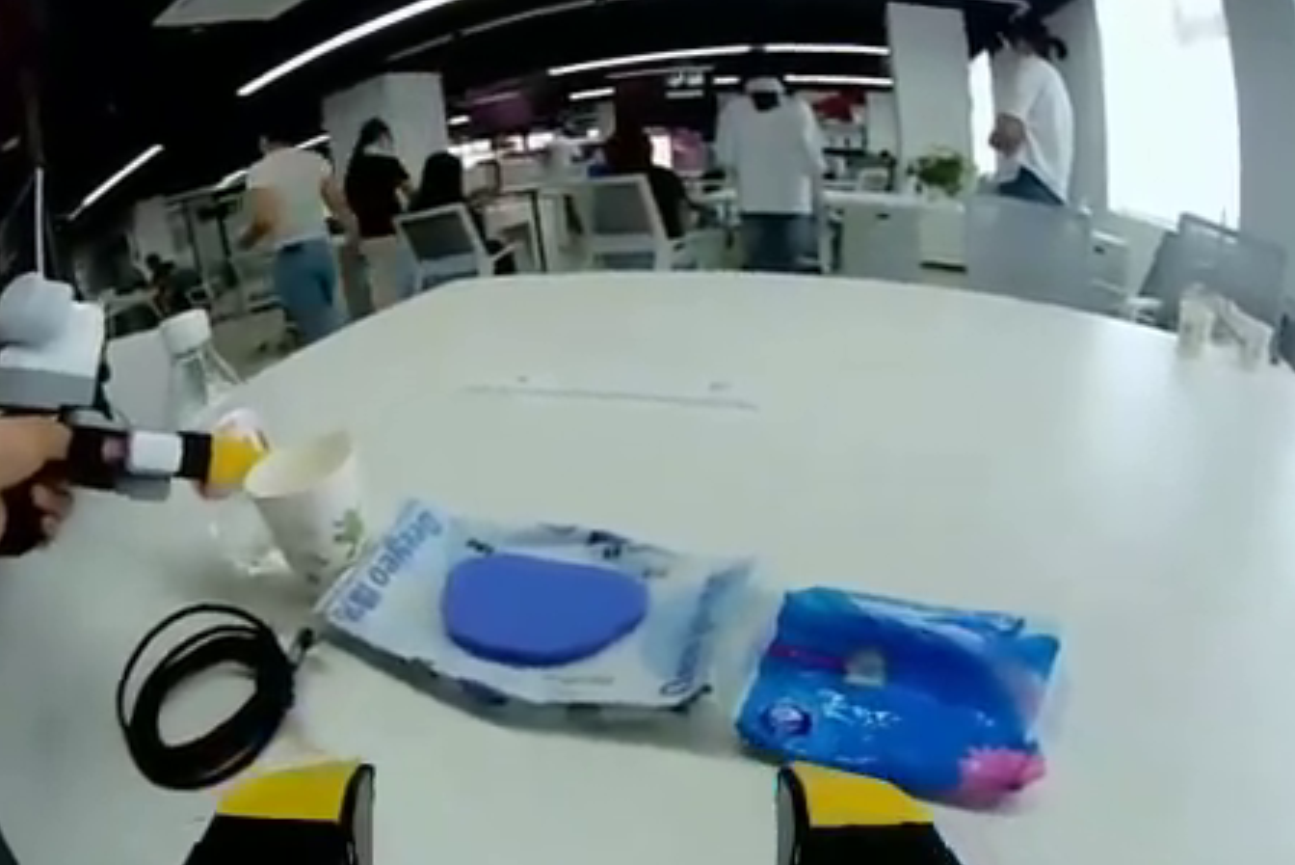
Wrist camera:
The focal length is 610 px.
Trimming a strip off just one side edge, which side, right or left, would you crop to cut out the blue disc at (530, 611) but keep the paper cup at (319, 487)?
right
If you had to point to where the paper cup at (319, 487) isn't, would you point left or right of centre?
right
